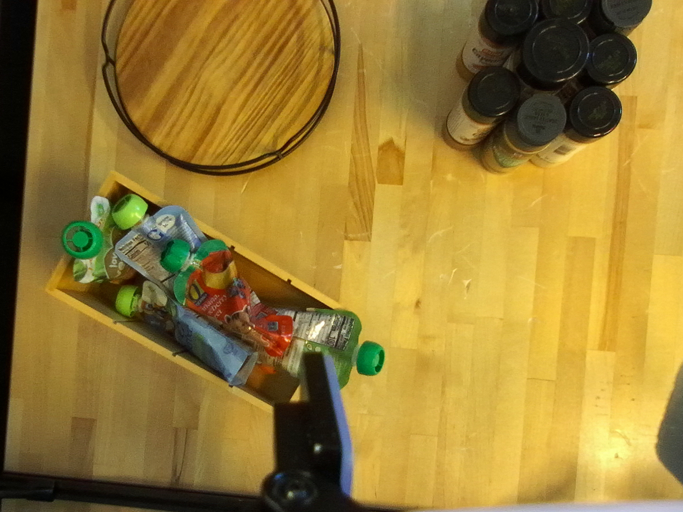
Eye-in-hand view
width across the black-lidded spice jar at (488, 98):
4.0 cm
